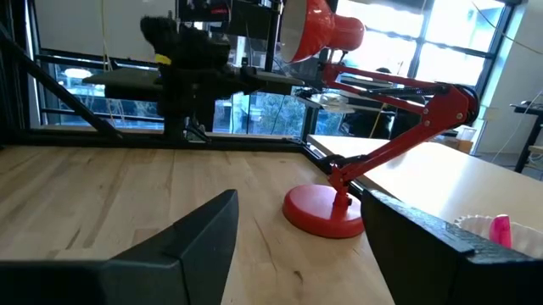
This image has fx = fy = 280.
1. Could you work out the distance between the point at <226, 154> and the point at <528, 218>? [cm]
72.6cm
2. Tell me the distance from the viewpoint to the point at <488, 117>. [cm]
441.9cm
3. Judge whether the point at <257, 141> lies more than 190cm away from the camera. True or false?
False
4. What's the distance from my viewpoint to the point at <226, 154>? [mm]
744mm
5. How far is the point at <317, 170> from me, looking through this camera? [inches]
28.1in
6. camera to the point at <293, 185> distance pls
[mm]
605mm
